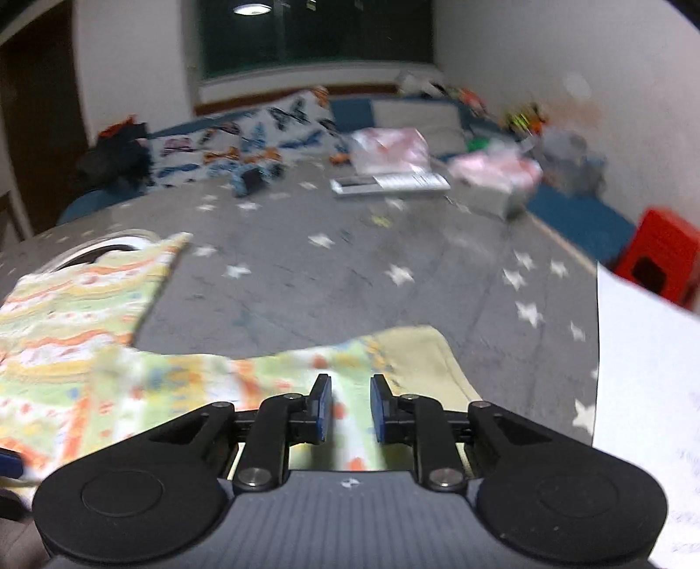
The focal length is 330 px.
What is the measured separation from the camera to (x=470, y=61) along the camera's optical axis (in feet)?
6.310

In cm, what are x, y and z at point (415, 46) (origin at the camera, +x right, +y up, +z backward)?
(58.9, 235.1, -226.6)

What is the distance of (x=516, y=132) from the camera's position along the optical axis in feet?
5.178

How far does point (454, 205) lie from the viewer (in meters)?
0.380

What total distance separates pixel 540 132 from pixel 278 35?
2174 millimetres

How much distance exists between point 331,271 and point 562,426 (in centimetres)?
21.1

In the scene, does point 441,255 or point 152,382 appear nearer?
point 152,382

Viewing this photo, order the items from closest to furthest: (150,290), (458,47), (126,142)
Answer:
(150,290)
(126,142)
(458,47)

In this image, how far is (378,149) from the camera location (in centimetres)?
46.1

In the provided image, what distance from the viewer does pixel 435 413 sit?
0.083 m

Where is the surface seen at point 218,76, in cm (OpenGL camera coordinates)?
(-110.1, 186.9, -205.2)

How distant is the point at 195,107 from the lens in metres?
1.791

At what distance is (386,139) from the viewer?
456 millimetres

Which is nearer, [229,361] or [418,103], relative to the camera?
[229,361]

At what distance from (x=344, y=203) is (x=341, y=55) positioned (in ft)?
8.925

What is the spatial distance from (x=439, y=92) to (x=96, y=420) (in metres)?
2.468

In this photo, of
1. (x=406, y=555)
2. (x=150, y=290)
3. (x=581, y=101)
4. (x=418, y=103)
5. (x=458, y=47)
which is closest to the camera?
(x=406, y=555)

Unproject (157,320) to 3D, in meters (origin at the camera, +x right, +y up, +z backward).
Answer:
(-0.158, -0.014, -0.233)

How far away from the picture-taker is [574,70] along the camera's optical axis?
3.623 ft

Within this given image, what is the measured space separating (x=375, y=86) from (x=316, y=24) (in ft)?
2.876

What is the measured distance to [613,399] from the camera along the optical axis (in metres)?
0.151

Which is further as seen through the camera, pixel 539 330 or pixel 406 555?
pixel 539 330

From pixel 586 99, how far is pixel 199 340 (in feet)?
6.429
